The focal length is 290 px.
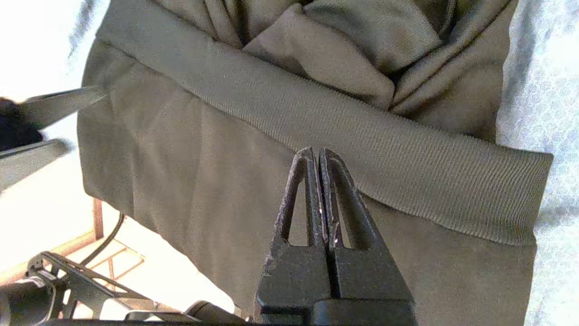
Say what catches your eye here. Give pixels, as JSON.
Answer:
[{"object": "ribbed band", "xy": [407, 176]}]

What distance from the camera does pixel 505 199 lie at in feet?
0.615

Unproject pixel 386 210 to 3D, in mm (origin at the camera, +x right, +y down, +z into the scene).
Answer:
(75, 37, 229)

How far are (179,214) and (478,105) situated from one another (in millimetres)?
280

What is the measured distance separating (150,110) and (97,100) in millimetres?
77

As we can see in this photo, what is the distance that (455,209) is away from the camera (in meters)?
0.200

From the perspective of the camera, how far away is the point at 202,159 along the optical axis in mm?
274

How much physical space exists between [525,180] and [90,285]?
0.598 m

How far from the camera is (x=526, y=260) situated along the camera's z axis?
201 millimetres

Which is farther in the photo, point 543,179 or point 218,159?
point 218,159

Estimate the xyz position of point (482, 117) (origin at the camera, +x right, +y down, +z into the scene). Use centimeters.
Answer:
(13.4, -3.3, 20.4)

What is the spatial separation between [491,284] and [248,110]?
0.733 ft

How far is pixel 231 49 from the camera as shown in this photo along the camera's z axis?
23.8 cm

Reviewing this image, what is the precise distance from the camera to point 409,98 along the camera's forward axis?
206 millimetres

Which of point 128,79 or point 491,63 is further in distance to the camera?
point 128,79

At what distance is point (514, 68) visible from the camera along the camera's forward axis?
7.58 inches

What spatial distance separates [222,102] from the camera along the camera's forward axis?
0.249 m
